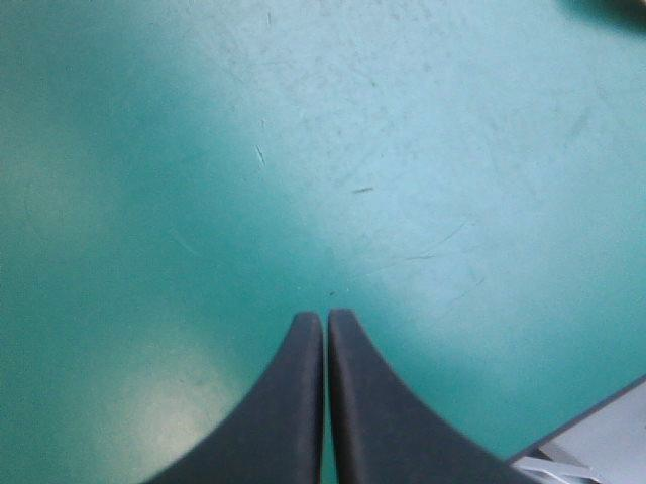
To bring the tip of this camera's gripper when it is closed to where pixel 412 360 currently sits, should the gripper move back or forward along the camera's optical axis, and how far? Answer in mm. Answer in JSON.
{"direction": "forward", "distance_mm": 109}

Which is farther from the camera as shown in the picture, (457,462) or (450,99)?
(450,99)

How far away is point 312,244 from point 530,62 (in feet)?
0.457

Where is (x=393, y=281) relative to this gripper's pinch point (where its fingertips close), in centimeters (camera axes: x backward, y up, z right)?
(-11.6, 0.1, 3.3)

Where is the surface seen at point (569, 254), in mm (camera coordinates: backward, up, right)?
(-230, -17, 115)

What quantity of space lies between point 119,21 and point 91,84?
37 mm

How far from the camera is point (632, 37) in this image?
24.4cm

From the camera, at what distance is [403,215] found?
24.0 centimetres

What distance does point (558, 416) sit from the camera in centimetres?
22.0

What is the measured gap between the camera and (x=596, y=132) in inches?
9.37

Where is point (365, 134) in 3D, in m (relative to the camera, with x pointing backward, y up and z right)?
(-0.248, 0.041, 0.023)

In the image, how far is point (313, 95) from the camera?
0.832 feet

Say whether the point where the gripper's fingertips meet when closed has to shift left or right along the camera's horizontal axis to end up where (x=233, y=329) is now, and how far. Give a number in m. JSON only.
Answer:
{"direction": "left", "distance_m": 0.042}

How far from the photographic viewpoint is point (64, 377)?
0.243 m

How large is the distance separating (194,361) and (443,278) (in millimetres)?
124

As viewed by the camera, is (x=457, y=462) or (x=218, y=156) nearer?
(x=457, y=462)

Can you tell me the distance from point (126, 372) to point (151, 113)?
13.0 centimetres

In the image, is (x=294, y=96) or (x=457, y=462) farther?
(x=294, y=96)

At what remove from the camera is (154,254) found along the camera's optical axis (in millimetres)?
248

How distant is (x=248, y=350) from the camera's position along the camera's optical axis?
23.7cm

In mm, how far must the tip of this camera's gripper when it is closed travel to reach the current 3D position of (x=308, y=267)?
121

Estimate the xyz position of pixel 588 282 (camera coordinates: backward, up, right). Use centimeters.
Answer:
(-22.8, -3.0, 12.2)

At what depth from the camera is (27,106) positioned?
265 mm

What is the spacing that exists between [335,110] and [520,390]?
0.156 meters
